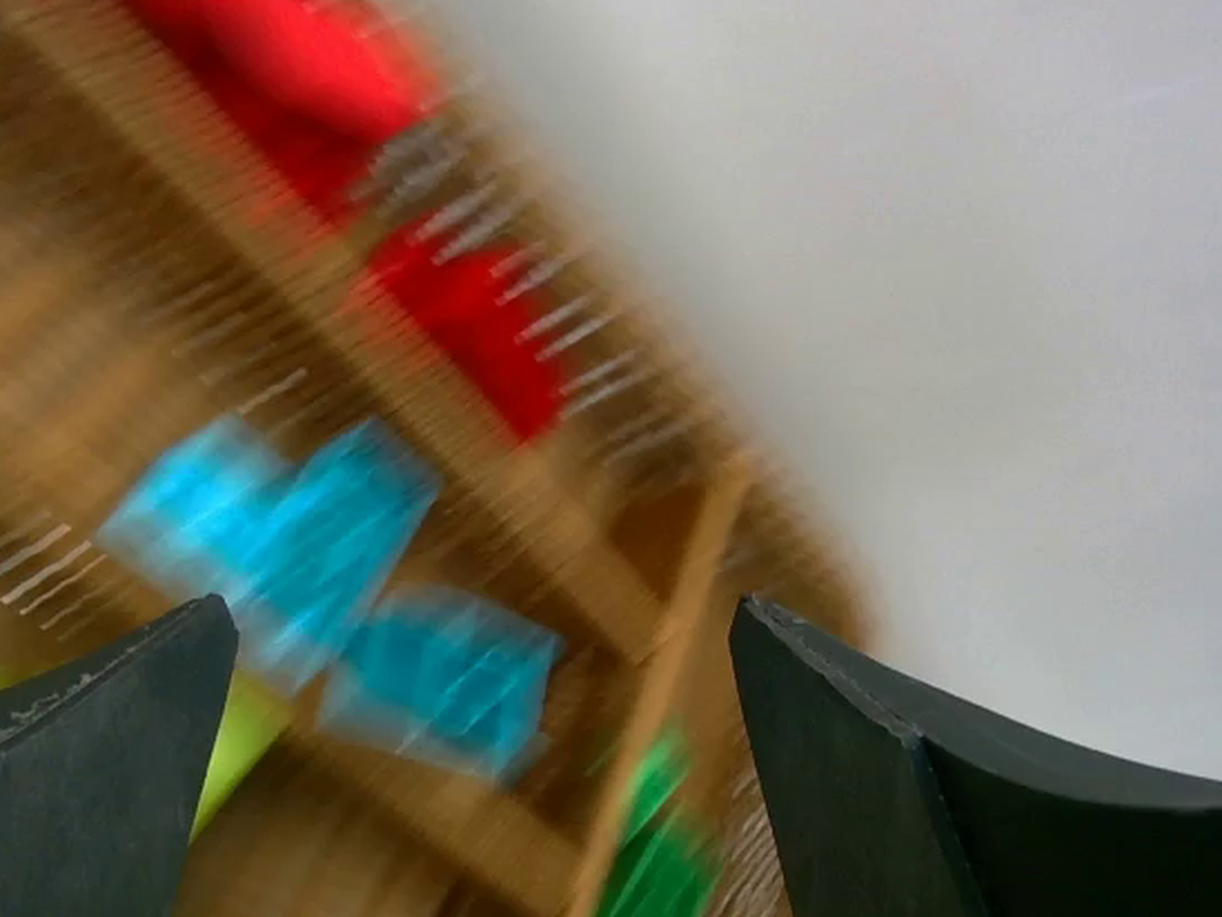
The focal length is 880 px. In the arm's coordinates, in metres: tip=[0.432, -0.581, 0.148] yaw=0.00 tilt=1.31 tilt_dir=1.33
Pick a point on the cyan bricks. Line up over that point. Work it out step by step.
Cyan bricks: at (299, 535)
Spot straight below the gripper: (259, 680)
Offset right in the image: about 0.012 m
Offset up in the image: about 0.041 m
Image right, in the arm's axes = (cos(yaw), sin(yaw)) = (cos(0.00), sin(0.00)) = (1.000, 0.000)
Image up, in the arm's axes = (-sin(yaw), cos(yaw)) = (0.000, 1.000)
Move = offset right * image right + offset up * image up = 0.012 * (1.000, 0.000) + 0.041 * (0.000, 1.000) = (0.012, 0.041) m
New position = tip + move = (0.432, -0.581) + (0.012, 0.041) = (0.444, -0.540) m
Distance to move = sqrt(0.012^2 + 0.041^2) = 0.043 m
Already lined up (within 0.02 m)? 0.043 >= 0.02, so no
